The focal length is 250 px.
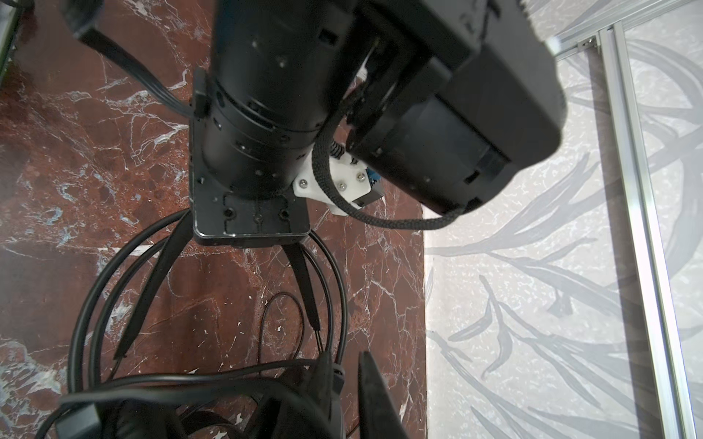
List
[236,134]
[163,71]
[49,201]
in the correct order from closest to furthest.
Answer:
1. [236,134]
2. [49,201]
3. [163,71]

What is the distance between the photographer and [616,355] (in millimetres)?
424

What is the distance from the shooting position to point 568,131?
0.514 m

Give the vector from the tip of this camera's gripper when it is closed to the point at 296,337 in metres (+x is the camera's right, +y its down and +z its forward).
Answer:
(-0.070, 0.117, 0.286)

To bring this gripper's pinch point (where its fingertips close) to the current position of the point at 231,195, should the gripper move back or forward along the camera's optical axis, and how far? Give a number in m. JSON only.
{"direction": "forward", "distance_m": 0.046}

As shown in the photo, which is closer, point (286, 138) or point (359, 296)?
point (286, 138)

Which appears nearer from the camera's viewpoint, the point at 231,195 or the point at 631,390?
the point at 231,195

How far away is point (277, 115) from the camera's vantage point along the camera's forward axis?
9.8 cm

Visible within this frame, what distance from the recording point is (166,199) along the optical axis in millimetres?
286

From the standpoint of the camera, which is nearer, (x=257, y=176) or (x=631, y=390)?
(x=257, y=176)

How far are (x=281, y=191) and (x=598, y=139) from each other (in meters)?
0.638

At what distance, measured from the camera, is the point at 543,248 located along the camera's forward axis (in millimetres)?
516

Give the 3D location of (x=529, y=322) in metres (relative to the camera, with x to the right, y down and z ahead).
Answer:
(0.391, 0.199, 0.515)

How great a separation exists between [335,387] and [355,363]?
1.196 ft

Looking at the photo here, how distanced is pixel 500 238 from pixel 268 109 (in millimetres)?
629

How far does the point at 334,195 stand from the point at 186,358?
27.6 centimetres

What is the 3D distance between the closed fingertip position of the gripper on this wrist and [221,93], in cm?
10.8

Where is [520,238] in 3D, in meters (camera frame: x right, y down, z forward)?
(0.396, 0.036, 0.548)

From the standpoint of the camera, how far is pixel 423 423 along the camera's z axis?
581 mm

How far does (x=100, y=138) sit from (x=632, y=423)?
83.0cm

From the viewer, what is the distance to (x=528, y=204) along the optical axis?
547 mm

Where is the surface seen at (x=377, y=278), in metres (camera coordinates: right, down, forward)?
(0.074, 0.115, 0.523)

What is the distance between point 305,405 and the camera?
0.067 meters

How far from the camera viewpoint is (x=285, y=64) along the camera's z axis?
0.081 metres

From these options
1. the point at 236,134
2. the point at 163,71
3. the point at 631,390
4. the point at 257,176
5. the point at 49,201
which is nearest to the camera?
the point at 236,134

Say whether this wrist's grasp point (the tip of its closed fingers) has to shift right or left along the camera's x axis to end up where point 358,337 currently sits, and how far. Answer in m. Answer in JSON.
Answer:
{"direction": "right", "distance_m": 0.032}

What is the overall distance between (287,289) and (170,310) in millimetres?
149
